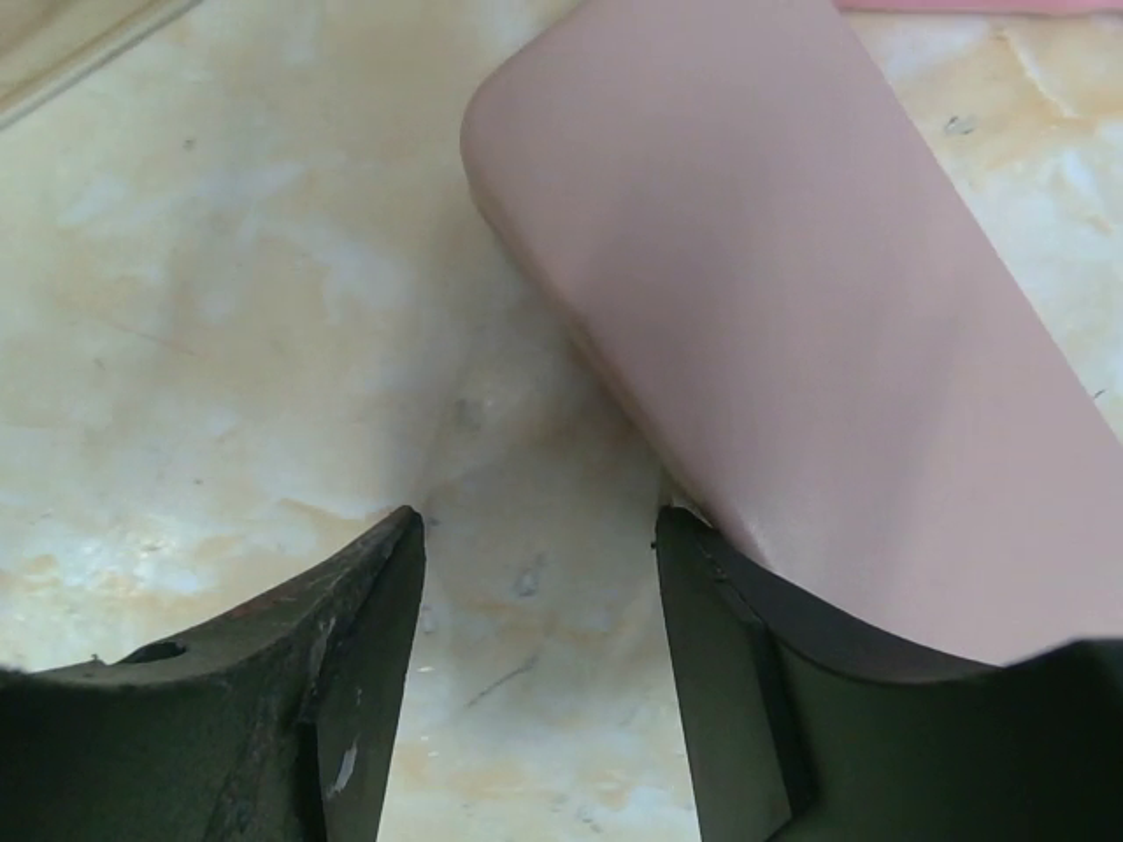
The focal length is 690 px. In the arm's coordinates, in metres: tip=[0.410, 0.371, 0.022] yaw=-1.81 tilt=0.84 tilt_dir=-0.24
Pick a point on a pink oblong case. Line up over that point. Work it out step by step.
Pink oblong case: at (790, 316)
Spot straight below the gripper: (544, 518)
Gap right in the picture ≈ 0.044 m
Gap up in the picture ≈ 0.040 m
Picture right, in the arm's axes = (cos(yaw), sin(yaw)) = (cos(-1.81), sin(-1.81)) = (-0.237, -0.972)
Picture up, in the arm's axes = (-sin(yaw), cos(yaw)) = (0.972, -0.237)
Move = gap right × picture right + gap up × picture up = 0.044 × (-0.237, -0.972) + 0.040 × (0.972, -0.237) = (0.028, -0.052) m
Target = tip + move = (0.410, 0.371) + (0.028, -0.052) = (0.438, 0.319) m
Distance to move = √(0.028² + (-0.052)²) = 0.059 m
Lined up before moving (within 0.02 m)? 0.059 ≥ 0.02, so no
